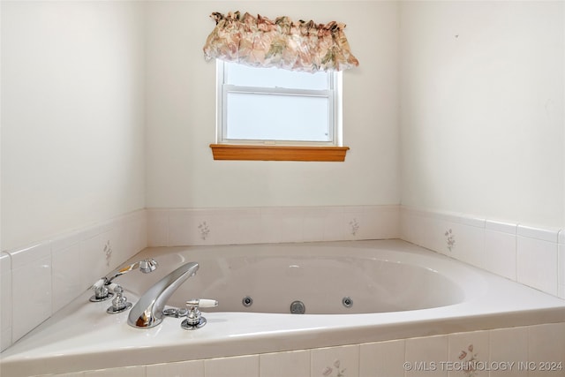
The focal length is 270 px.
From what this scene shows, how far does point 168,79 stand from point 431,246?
1.74 m

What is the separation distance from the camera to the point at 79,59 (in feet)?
3.02

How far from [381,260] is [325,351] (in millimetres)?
852

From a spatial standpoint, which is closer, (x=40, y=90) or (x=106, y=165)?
(x=40, y=90)

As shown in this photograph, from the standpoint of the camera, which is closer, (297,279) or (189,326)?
(189,326)

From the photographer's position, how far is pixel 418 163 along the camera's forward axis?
1.56 metres

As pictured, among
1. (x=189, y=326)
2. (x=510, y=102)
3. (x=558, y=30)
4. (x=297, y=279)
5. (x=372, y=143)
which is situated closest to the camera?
(x=189, y=326)

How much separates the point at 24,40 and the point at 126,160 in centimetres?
64

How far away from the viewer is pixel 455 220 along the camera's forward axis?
4.19 feet

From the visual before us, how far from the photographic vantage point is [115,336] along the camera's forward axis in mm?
643

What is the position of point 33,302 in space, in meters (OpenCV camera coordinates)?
(-0.64, 0.29, 0.69)

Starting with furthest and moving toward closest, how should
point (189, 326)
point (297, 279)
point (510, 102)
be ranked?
point (297, 279), point (510, 102), point (189, 326)

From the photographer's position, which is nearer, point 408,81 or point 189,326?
point 189,326

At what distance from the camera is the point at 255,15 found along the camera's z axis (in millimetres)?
1570

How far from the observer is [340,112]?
1695mm

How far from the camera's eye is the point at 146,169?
4.92 feet

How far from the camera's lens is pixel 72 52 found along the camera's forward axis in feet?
2.90

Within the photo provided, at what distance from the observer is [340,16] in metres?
1.66

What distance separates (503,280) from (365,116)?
111cm

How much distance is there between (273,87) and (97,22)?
93 centimetres

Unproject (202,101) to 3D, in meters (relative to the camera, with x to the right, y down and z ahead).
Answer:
(-0.46, -0.50, 1.53)

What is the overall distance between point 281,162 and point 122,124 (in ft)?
2.73

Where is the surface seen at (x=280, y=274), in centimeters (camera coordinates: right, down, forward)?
(-1, 46, 142)
